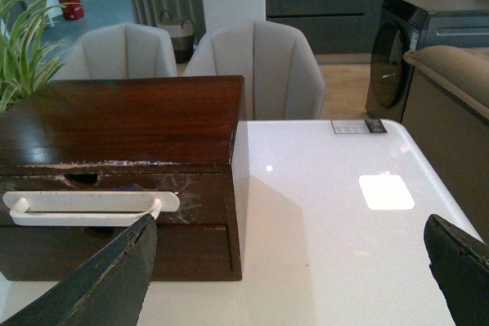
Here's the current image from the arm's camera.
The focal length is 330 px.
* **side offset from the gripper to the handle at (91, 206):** Left: 21 cm
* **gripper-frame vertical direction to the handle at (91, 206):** Down
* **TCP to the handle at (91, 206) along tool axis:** 22 cm
